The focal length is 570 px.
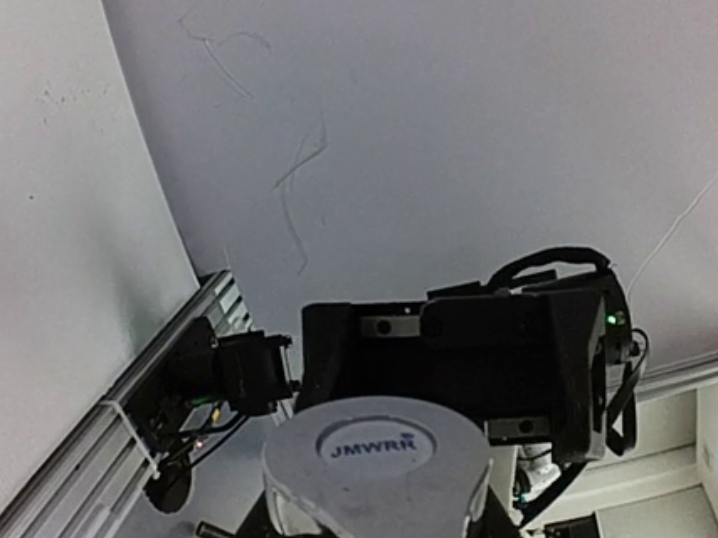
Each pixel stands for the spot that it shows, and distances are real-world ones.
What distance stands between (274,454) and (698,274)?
0.755 metres

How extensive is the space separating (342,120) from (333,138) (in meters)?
0.026

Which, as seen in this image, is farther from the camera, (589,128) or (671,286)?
(671,286)

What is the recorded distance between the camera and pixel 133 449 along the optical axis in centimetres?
54.1

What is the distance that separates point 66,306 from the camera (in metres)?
0.511

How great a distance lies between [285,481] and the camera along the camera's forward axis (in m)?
0.077

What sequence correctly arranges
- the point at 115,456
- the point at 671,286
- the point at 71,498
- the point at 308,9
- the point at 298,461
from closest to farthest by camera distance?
the point at 298,461 → the point at 71,498 → the point at 115,456 → the point at 308,9 → the point at 671,286

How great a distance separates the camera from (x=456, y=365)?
0.728 feet

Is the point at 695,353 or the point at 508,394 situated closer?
the point at 508,394

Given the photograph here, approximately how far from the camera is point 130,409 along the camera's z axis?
54.9 centimetres

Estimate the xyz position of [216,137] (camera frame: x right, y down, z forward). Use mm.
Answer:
(-185, -167, 708)

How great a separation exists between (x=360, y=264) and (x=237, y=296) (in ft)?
0.615

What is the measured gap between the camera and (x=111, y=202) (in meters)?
0.609

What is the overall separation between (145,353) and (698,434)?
581.5cm

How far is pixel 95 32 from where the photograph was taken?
60.6 centimetres

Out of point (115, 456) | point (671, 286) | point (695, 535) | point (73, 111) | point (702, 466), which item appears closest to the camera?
point (115, 456)

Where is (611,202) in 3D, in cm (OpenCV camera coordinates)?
(31.3, -7.8, 66.0)

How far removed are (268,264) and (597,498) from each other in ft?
18.916

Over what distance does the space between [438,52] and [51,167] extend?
1.460 ft

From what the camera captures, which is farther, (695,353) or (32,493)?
(695,353)

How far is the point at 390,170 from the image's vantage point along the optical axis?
0.694 m

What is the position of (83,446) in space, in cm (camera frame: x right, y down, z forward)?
(-25.6, 16.9, 47.8)

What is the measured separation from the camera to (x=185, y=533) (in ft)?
1.917
